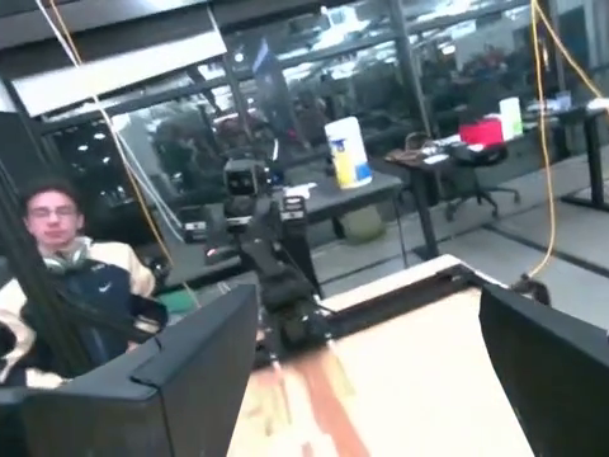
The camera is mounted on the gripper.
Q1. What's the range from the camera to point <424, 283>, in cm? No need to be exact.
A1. Close to 87 centimetres.

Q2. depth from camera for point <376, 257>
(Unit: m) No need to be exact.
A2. 3.39 metres or so.

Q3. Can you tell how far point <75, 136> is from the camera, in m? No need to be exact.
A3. I'd estimate 3.46 metres.

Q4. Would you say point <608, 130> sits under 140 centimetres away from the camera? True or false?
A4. false

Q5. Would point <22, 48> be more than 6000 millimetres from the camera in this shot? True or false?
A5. false

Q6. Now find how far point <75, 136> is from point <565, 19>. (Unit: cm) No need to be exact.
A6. About 430 centimetres, straight-line.

